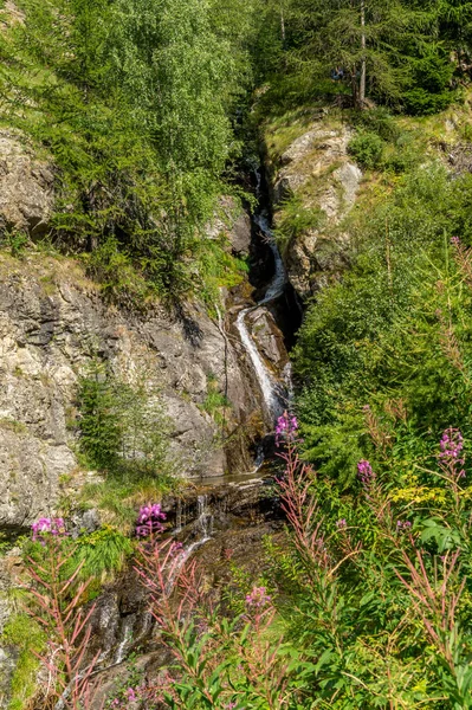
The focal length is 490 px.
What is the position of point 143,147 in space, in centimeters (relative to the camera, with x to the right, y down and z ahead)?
(-268, -604, 1419)

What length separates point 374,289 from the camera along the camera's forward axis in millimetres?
10852

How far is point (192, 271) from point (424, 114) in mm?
12491

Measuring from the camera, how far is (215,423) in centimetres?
1452

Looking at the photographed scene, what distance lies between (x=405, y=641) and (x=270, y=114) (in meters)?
24.9

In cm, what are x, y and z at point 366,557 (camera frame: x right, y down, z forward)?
(82, 129, 309)

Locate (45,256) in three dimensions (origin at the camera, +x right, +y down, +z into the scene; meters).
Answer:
(-4.96, -2.57, 12.70)

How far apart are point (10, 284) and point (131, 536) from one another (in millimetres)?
6419

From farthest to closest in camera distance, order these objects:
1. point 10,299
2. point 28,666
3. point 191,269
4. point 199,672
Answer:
point 191,269, point 10,299, point 28,666, point 199,672

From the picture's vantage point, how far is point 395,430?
4605 mm

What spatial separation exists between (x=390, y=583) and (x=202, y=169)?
14.0 m

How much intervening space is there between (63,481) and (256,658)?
32.6 ft

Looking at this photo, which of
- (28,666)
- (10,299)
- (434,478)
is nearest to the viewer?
(434,478)

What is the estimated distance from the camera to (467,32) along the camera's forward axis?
21.4 m

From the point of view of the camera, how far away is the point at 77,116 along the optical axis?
1341cm

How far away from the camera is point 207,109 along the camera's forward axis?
1510 cm

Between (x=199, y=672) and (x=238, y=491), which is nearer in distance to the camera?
(x=199, y=672)

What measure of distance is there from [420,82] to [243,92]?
28.1 ft

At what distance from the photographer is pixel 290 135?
21078 mm

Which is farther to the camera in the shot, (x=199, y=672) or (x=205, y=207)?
(x=205, y=207)

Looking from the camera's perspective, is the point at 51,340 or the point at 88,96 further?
the point at 88,96

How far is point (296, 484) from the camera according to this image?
2682mm

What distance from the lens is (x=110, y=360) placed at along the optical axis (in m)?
13.2
